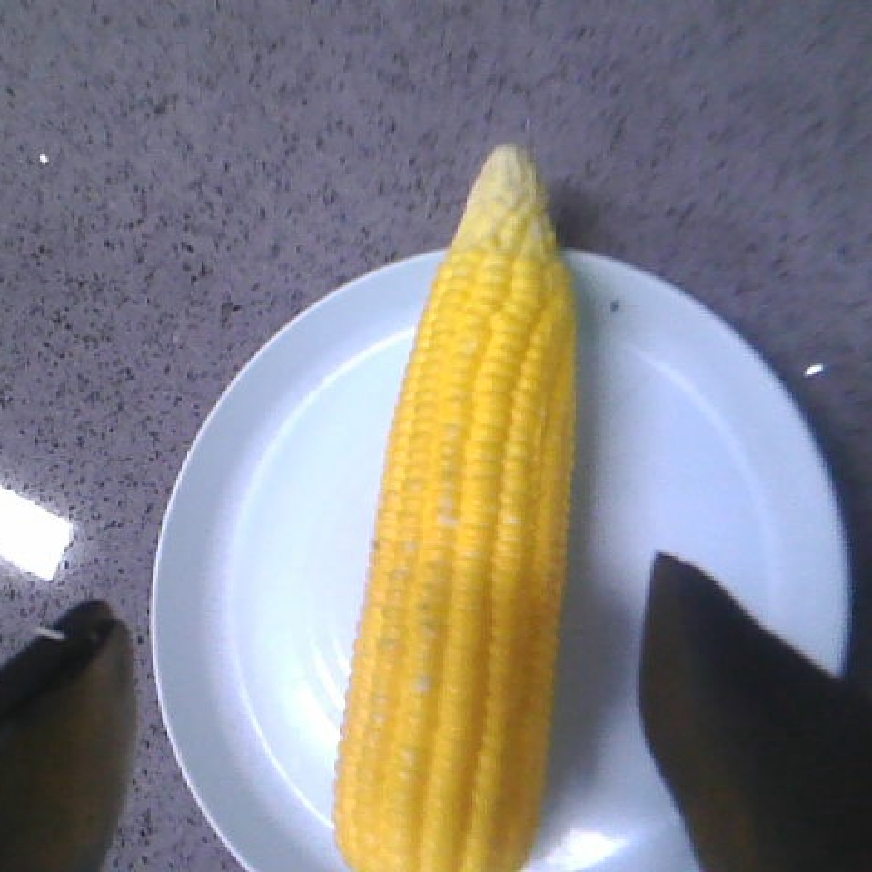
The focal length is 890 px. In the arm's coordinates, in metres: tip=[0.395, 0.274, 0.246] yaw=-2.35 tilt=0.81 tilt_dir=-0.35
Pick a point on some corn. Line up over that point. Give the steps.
Corn: pixel (449, 691)
Where the gripper would land: (603, 703)
Error right in the picture ≈ -0.025 m
Error up in the picture ≈ 0.001 m
Picture right, in the arm's axes = (cos(yaw), sin(yaw)) = (cos(-2.35), sin(-2.35)) = (-0.703, -0.711)
Picture up, in the arm's axes = (-sin(yaw), cos(yaw)) = (0.711, -0.703)
Move = error right × picture right + error up × picture up = -0.025 × (-0.703, -0.711) + 0.001 × (0.711, -0.703) = (0.018, 0.017) m
Goal = tip + move = (0.395, 0.274) + (0.018, 0.017) = (0.413, 0.291) m
Length of the move = √(0.018² + 0.017²) = 0.025 m
Lined up before the move (within 0.02 m)? 0.025 ≥ 0.02, so no
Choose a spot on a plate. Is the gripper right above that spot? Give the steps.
Plate: pixel (700, 467)
Where the gripper would land: (603, 703)
Error right in the picture ≈ 0.031 m
Error up in the picture ≈ 0.055 m
Picture right, in the arm's axes = (cos(yaw), sin(yaw)) = (cos(-2.35), sin(-2.35)) = (-0.703, -0.711)
Picture up, in the arm's axes = (-sin(yaw), cos(yaw)) = (0.711, -0.703)
Move = error right × picture right + error up × picture up = 0.031 × (-0.703, -0.711) + 0.055 × (0.711, -0.703) = (0.017, -0.061) m
Goal = tip + move = (0.395, 0.274) + (0.017, -0.061) = (0.412, 0.213) m
Length of the move = √(0.017² + (-0.061)²) = 0.063 m
Lined up (within 0.02 m)? 0.063 ≥ 0.02, so no
